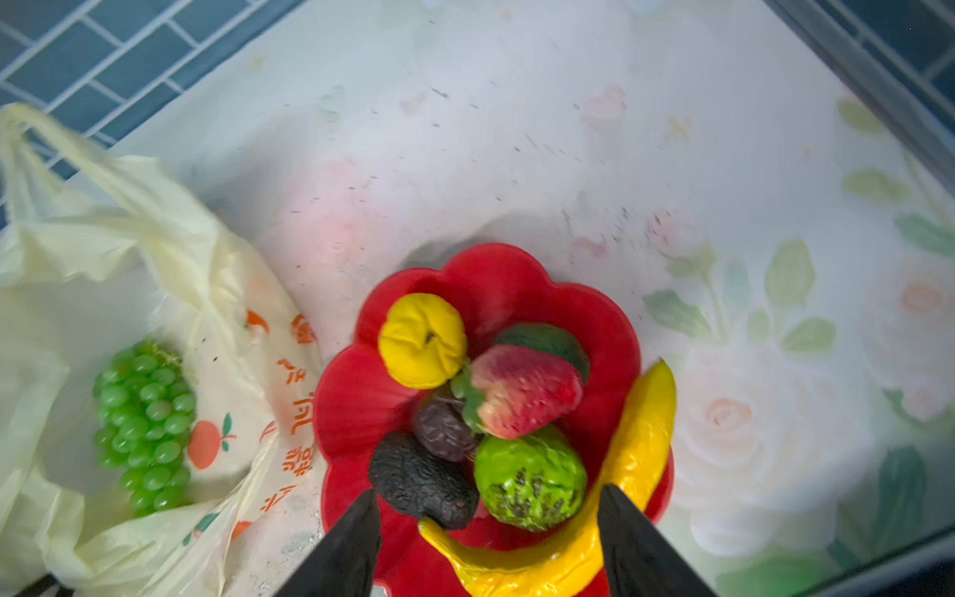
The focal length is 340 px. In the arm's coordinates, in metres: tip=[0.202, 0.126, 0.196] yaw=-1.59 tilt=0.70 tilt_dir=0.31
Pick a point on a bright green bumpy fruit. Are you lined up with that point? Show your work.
Bright green bumpy fruit: pixel (528, 471)
Spot straight below the gripper: (532, 437)
Gap right in the image ≈ -0.002 m
Gap up in the image ≈ -0.018 m
Image right, in the arm's axes = (cos(yaw), sin(yaw)) = (cos(-1.59), sin(-1.59)) = (-0.019, -1.000)
Image up, in the arm's axes = (-sin(yaw), cos(yaw)) = (1.000, -0.019)
Move = gap right × image right + gap up × image up = -0.002 × (-0.019, -1.000) + (-0.018) × (1.000, -0.019) = (-0.018, 0.002) m
Goal = tip + move = (0.202, 0.126) + (-0.018, 0.002) = (0.184, 0.128) m
Length of the move = √((-0.018)² + 0.002²) = 0.018 m
Lined up (within 0.02 m)? 0.018 < 0.02, so yes
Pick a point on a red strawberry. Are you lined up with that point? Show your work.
Red strawberry: pixel (519, 386)
Spot straight below the gripper: (532, 437)
Gap right in the image ≈ -0.003 m
Gap up in the image ≈ 0.028 m
Image right, in the arm's axes = (cos(yaw), sin(yaw)) = (cos(-1.59), sin(-1.59)) = (-0.019, -1.000)
Image up, in the arm's axes = (-sin(yaw), cos(yaw)) = (1.000, -0.019)
Move = gap right × image right + gap up × image up = -0.003 × (-0.019, -1.000) + 0.028 × (1.000, -0.019) = (0.028, 0.002) m
Goal = tip + move = (0.202, 0.126) + (0.028, 0.002) = (0.230, 0.128) m
Length of the move = √(0.028² + 0.002²) = 0.028 m
Lined up (within 0.02 m)? 0.028 ≥ 0.02, so no
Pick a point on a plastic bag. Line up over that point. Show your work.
Plastic bag: pixel (184, 276)
Spot straight below the gripper: (532, 437)
Gap right in the image ≈ -0.275 m
Gap up in the image ≈ 0.110 m
Image right, in the arm's axes = (cos(yaw), sin(yaw)) = (cos(-1.59), sin(-1.59)) = (-0.019, -1.000)
Image up, in the arm's axes = (-sin(yaw), cos(yaw)) = (1.000, -0.019)
Move = gap right × image right + gap up × image up = -0.275 × (-0.019, -1.000) + 0.110 × (1.000, -0.019) = (0.115, 0.273) m
Goal = tip + move = (0.202, 0.126) + (0.115, 0.273) = (0.317, 0.399) m
Length of the move = √(0.115² + 0.273²) = 0.296 m
Lined up before the move (within 0.02 m)? 0.296 ≥ 0.02, so no
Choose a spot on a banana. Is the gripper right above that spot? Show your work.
Banana: pixel (552, 568)
Spot straight below the gripper: (532, 437)
Gap right in the image ≈ 0.009 m
Gap up in the image ≈ -0.073 m
Image right, in the arm's axes = (cos(yaw), sin(yaw)) = (cos(-1.59), sin(-1.59)) = (-0.019, -1.000)
Image up, in the arm's axes = (-sin(yaw), cos(yaw)) = (1.000, -0.019)
Move = gap right × image right + gap up × image up = 0.009 × (-0.019, -1.000) + (-0.073) × (1.000, -0.019) = (-0.073, -0.008) m
Goal = tip + move = (0.202, 0.126) + (-0.073, -0.008) = (0.129, 0.118) m
Length of the move = √((-0.073)² + (-0.008)²) = 0.073 m
Lined up (within 0.02 m)? 0.073 ≥ 0.02, so no
